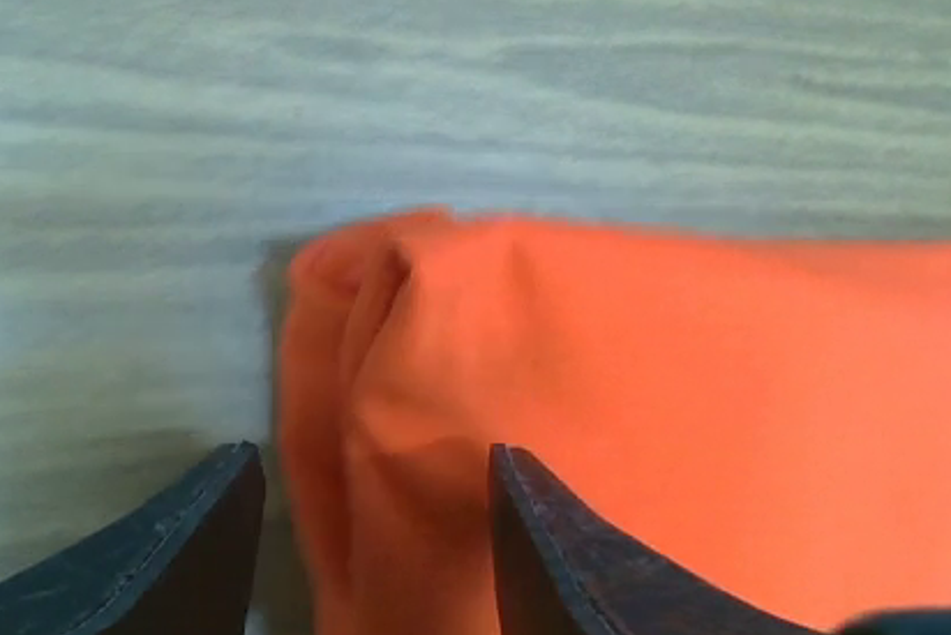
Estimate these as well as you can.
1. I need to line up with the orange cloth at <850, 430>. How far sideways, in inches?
4.0 inches right.
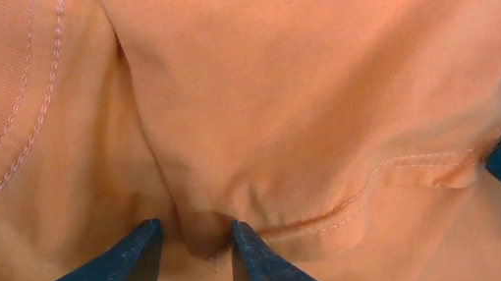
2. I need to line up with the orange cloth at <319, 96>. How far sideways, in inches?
1.8 inches right.
